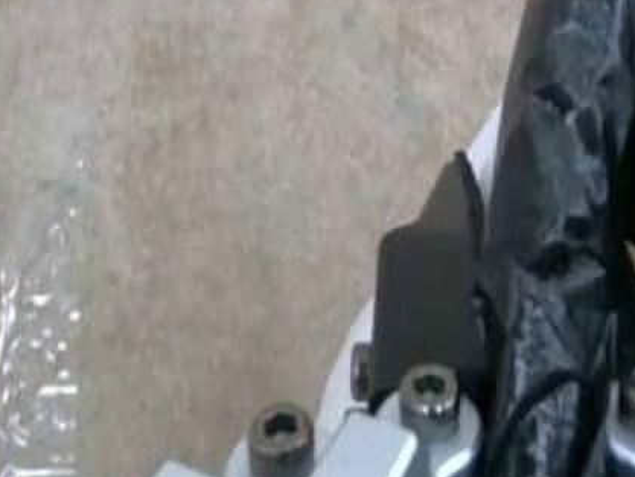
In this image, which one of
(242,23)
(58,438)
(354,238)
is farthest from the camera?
(242,23)

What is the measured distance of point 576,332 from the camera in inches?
3.93

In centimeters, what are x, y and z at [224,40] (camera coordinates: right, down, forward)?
(-6.6, -11.0, 56.1)

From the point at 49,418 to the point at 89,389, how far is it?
0.95 inches

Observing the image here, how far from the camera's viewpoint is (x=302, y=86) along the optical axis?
55.2 cm

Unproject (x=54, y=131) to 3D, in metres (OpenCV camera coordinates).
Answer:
(-0.174, -0.054, 0.528)

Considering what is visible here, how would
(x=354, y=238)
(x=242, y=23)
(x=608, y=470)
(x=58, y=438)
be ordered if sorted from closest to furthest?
(x=608, y=470) → (x=58, y=438) → (x=354, y=238) → (x=242, y=23)

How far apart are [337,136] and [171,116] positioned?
0.116m

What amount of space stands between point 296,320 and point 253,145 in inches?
4.04

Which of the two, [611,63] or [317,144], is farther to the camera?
[317,144]

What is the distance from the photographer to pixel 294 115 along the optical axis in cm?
54.2

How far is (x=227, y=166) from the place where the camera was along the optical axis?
1.725 ft

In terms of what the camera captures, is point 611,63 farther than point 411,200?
No

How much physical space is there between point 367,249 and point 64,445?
0.207 meters

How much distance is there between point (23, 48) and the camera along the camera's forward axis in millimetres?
550

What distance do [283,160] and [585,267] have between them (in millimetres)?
433

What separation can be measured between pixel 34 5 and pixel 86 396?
22.7 cm

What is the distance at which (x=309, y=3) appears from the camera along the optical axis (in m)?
0.578

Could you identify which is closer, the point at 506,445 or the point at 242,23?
the point at 506,445

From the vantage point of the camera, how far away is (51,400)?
46.7cm

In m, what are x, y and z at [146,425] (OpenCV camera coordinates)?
(-0.099, 0.084, 0.466)

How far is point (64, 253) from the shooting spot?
1.635 ft

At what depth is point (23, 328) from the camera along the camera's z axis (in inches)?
18.93
